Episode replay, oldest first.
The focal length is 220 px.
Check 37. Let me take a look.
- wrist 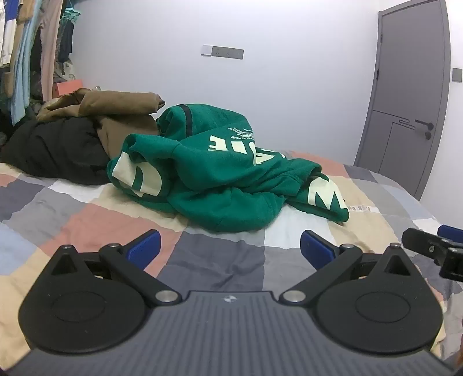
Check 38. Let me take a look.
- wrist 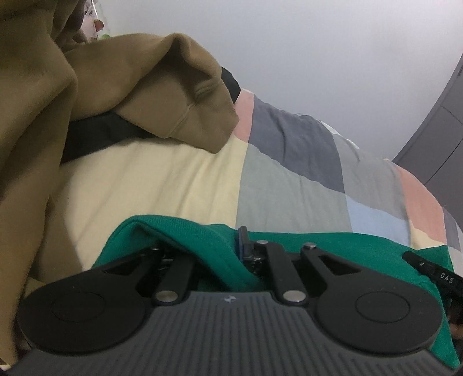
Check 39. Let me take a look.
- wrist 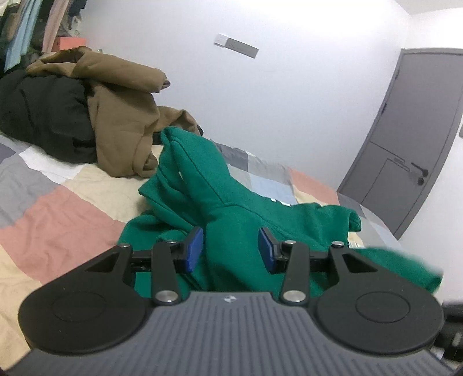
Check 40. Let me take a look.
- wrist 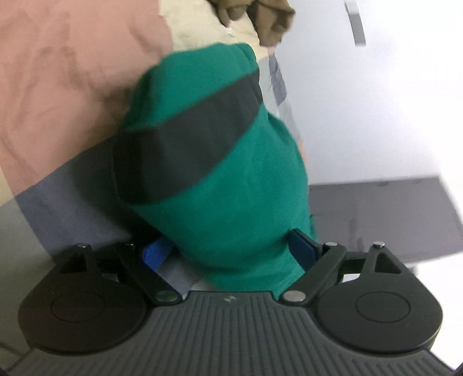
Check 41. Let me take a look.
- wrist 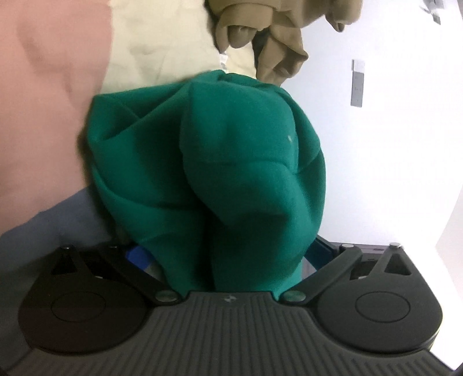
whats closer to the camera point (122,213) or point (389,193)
point (122,213)
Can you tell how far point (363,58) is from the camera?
112.8 cm
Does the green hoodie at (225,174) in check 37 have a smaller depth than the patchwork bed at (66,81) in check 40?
no
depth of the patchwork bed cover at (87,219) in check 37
37.6 cm
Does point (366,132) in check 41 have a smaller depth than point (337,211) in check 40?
yes
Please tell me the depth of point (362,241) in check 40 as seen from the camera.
133.5 cm
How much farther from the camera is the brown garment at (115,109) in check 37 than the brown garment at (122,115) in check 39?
10.8 cm
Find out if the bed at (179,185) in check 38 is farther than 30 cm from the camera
no
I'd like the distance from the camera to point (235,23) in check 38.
92.0 cm
